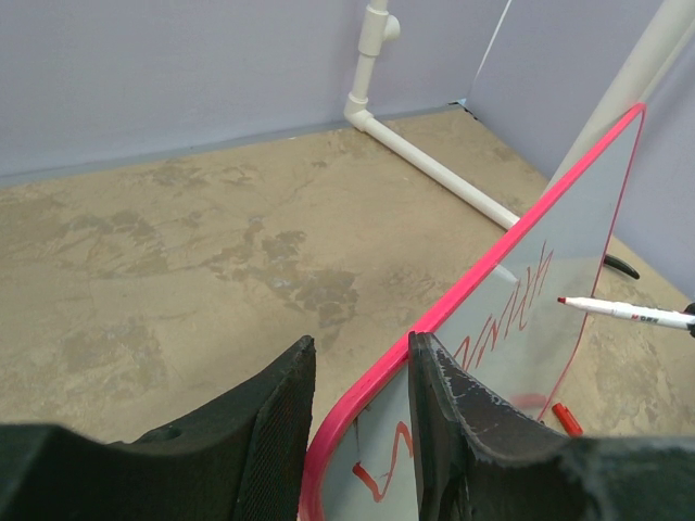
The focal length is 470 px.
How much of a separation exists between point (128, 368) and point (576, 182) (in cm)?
38.9

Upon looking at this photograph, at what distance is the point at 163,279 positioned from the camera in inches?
19.59

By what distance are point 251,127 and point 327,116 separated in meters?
0.139

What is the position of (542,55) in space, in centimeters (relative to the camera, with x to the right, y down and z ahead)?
(36.3, -38.2, 83.6)

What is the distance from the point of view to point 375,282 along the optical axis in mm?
561

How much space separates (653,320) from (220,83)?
0.586 meters

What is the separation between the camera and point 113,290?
1.561ft

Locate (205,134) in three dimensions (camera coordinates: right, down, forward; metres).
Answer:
(-0.198, -0.178, 0.681)

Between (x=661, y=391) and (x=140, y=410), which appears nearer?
(x=140, y=410)

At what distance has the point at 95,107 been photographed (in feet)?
1.880

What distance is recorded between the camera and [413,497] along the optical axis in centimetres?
19.8

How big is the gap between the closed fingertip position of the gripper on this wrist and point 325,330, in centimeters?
35.4

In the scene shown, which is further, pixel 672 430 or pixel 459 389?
pixel 672 430

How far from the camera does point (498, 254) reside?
7.48 inches

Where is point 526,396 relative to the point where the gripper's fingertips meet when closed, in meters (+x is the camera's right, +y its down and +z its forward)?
(0.132, 0.081, 0.202)

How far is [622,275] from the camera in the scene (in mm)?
693

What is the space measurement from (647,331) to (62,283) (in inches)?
28.26

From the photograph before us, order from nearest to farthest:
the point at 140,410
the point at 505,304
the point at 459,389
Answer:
the point at 459,389 < the point at 505,304 < the point at 140,410

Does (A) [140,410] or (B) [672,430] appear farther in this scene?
(B) [672,430]

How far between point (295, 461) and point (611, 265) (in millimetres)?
724

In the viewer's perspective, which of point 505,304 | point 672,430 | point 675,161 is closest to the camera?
point 505,304

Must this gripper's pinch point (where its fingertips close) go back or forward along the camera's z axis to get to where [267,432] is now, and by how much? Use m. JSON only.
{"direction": "back", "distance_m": 0.064}

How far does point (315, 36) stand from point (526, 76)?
440 millimetres

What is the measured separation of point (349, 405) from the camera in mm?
134

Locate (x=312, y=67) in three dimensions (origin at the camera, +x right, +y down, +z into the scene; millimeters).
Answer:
(-51, -290, 710)

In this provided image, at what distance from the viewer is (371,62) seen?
2.352 ft

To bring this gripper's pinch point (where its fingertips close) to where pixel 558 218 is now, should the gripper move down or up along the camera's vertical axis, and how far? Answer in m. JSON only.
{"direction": "up", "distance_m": 0.049}
